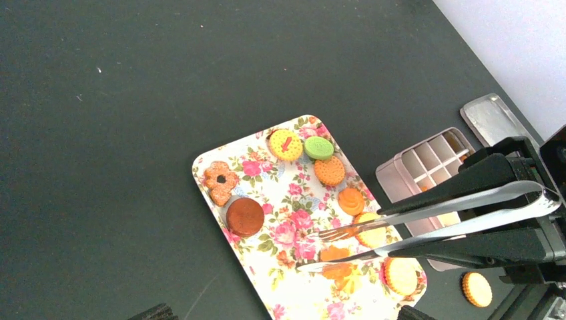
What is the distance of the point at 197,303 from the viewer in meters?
0.292

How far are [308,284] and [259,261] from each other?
6.5cm

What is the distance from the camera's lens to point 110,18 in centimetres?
40.3

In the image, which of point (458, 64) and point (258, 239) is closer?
point (258, 239)

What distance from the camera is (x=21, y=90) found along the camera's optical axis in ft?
1.042

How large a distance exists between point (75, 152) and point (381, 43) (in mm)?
609

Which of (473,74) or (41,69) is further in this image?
(473,74)

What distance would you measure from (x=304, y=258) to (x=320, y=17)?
1.592 feet

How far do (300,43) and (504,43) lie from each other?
63.9cm

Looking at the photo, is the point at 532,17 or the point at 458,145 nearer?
the point at 458,145

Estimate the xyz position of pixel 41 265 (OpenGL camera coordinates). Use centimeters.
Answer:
(-22.0, -9.4, -26.0)

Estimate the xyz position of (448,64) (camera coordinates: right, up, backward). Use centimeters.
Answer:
(40.8, 24.6, -72.3)

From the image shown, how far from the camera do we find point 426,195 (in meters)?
0.221

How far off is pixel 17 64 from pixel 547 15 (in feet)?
3.459

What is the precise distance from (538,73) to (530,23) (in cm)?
12.9

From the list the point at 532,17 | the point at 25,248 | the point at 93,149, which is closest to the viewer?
the point at 25,248

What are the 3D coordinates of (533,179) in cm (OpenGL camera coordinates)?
(16.5, -1.2, -19.0)

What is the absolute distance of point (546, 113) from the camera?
29.74 inches

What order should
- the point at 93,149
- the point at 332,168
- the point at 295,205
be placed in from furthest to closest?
the point at 332,168 → the point at 295,205 → the point at 93,149

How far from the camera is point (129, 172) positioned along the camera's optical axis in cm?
32.3

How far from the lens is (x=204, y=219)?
332 mm

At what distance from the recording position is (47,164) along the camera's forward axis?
296 mm

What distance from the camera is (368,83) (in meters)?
0.561
